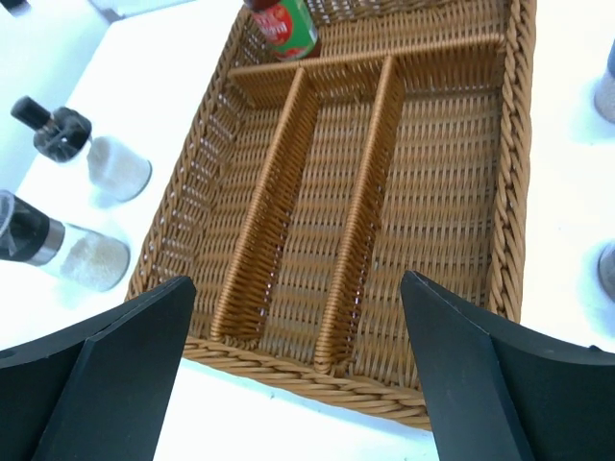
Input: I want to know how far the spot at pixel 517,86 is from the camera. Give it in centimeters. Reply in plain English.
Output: The estimated depth of the spot at pixel 517,86 from the camera is 25.1 cm.
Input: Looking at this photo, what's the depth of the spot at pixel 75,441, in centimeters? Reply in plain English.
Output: The depth of the spot at pixel 75,441 is 7.6 cm.
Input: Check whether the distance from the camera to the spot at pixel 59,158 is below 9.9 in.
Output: no
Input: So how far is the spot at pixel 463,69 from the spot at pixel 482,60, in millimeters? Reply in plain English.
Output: The direct distance between the spot at pixel 463,69 and the spot at pixel 482,60 works out to 16 mm.
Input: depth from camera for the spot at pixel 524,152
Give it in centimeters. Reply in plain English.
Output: Relative to the camera, the spot at pixel 524,152 sits at a depth of 23.0 cm.
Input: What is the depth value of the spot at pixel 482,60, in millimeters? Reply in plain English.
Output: The estimated depth of the spot at pixel 482,60 from the camera is 291 mm.
